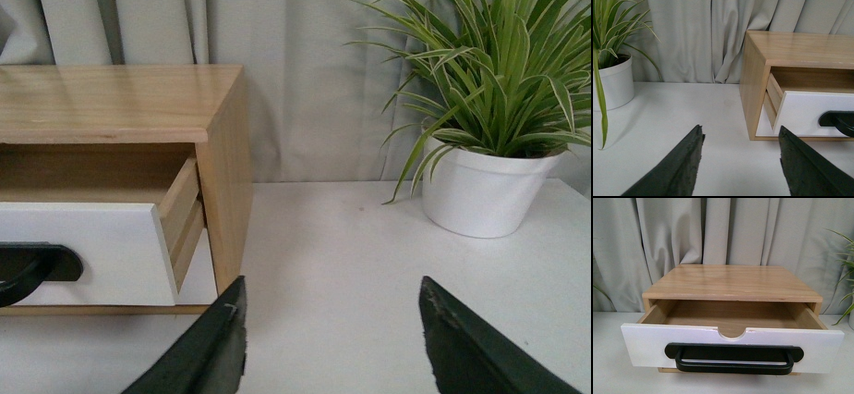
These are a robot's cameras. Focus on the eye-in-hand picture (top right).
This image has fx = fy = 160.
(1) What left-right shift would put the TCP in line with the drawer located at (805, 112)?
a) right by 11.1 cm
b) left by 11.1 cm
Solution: a
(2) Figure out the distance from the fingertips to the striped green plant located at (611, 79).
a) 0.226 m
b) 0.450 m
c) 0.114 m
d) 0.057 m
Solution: b
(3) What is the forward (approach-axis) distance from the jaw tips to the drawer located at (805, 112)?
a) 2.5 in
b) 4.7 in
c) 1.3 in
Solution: b
